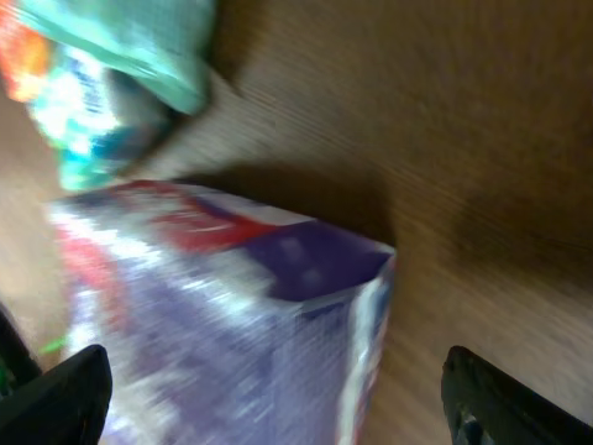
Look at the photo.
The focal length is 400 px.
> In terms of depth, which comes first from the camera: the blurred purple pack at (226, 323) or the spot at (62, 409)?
The spot at (62, 409), by the look of it.
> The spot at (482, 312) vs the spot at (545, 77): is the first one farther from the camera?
yes
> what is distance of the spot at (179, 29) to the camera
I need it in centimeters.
About 13.9 centimeters.
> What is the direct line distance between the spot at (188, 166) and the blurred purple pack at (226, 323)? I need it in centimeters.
About 10.2 centimeters, straight-line.
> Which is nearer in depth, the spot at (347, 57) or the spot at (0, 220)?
It looks like the spot at (347, 57) is nearer.
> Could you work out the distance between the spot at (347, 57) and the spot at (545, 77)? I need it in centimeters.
I'd say 5.2 centimeters.
